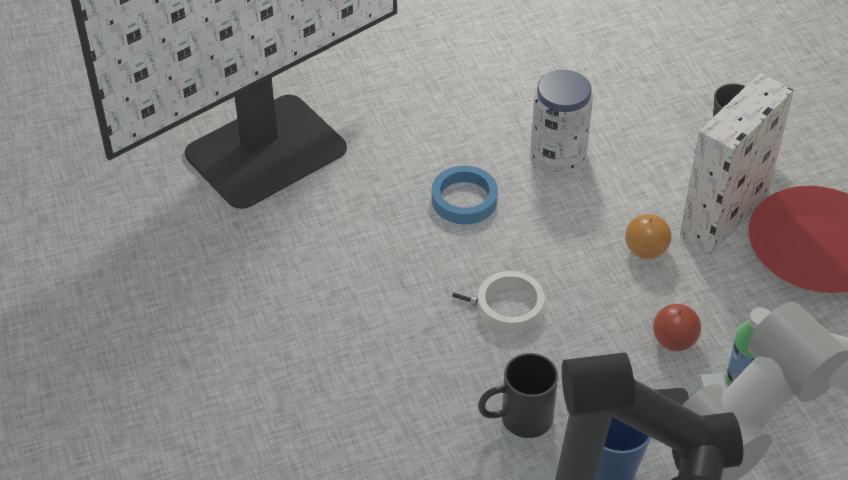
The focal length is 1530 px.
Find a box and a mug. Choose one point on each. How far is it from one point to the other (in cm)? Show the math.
Box: at (735, 162), depth: about 216.8 cm
Mug: at (522, 407), depth: about 203.3 cm
Offset across the image: about 45.4 cm
Depth offset = 216.8 - 203.3 = 13.5 cm
Total distance = sqrt(offset across the image^2 + depth offset^2) = sqrt(45.4^2 + 13.5^2) = 47.4 cm
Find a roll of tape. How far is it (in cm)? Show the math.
Location: (463, 212)
Edges: (432, 195), (497, 195)
Span in pixels = 497 - 432 = 65 px
Actual span: about 10.0 cm
Distance from the camera = focal length * actual span / span in pixels = 1530 * 10.0 / 65 = 235.4 cm
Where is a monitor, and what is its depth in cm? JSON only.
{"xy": [213, 64], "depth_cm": 223.8}
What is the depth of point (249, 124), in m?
2.386
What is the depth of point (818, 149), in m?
2.446
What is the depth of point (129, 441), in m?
2.082
